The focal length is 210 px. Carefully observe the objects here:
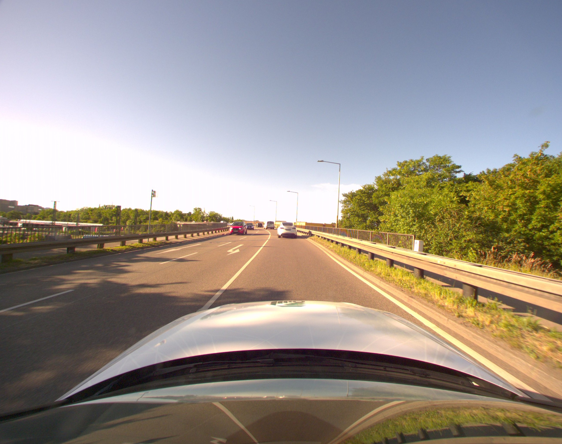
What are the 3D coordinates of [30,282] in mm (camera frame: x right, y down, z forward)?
(-6499, 1559, 5364)

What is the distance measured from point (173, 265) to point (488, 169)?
2701 cm

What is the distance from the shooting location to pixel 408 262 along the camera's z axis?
4.86 m

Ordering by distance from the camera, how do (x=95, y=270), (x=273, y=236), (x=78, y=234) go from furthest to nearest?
1. (x=273, y=236)
2. (x=78, y=234)
3. (x=95, y=270)

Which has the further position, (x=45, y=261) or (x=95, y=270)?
(x=45, y=261)

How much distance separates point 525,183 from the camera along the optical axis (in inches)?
381

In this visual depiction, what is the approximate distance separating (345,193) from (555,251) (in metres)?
17.5

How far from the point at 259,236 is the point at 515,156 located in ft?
65.8

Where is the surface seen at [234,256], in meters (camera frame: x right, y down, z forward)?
(-2.31, 1.62, 9.68)

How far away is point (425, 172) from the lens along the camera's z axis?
21303 millimetres

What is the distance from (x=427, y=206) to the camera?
33.5ft

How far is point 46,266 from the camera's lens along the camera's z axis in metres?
7.41

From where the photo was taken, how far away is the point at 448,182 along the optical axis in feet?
65.6

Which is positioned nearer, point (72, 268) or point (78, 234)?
point (72, 268)

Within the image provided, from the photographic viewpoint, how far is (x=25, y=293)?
15.1 feet

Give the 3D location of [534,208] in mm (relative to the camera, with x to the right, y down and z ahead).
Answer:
(10801, -538, 9116)

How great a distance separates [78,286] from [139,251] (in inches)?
249

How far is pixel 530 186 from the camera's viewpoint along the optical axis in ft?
32.6

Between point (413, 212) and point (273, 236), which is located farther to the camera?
point (273, 236)

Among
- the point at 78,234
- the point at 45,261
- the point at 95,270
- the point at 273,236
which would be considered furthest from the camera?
the point at 273,236

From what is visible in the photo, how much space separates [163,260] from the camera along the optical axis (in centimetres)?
852

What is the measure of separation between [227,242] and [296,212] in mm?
33521

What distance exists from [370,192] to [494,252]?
14.7m
